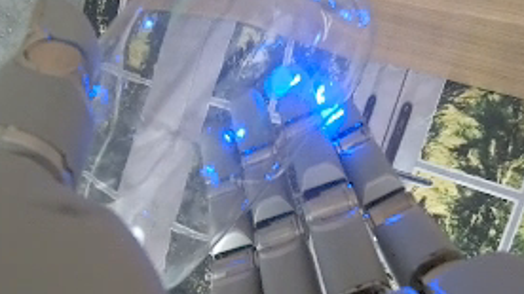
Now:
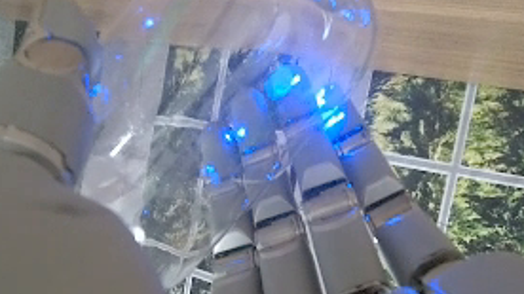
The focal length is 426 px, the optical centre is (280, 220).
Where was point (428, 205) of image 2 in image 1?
[488, 232]
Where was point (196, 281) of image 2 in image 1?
hidden
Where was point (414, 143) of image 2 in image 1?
[482, 163]
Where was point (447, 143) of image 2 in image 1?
[518, 168]
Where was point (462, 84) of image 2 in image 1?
out of view
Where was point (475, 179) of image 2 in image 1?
out of view
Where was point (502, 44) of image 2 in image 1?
out of view
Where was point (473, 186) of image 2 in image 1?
out of view
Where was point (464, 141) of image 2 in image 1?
out of view
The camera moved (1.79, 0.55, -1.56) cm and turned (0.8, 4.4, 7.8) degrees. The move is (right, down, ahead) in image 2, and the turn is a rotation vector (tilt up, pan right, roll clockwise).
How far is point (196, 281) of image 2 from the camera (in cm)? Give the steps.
In image 1: hidden, so can't triangulate
Depth by eye ~ 62.2 cm
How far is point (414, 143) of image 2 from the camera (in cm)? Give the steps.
In image 1: (482, 163)
Lens distortion: small, but non-square pixels can throw off triangulation
Depth by eye ~ 48.7 cm
